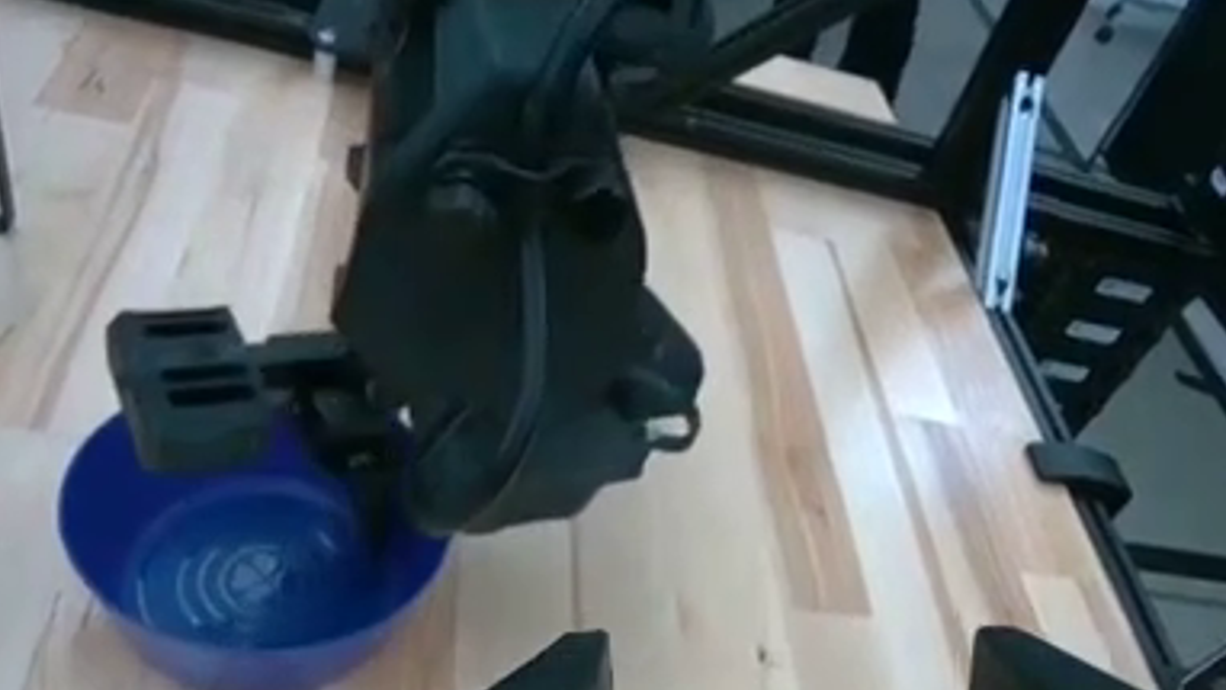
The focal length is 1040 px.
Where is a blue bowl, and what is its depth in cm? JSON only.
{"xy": [255, 592], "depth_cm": 37.2}
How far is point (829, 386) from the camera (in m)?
0.571
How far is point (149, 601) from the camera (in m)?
0.356
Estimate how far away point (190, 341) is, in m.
0.298
